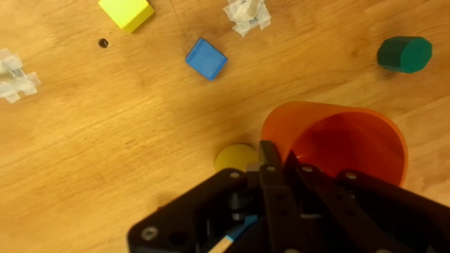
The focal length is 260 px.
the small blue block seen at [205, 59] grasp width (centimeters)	3.4
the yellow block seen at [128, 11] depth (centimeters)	23.0
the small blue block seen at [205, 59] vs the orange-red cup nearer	orange-red cup
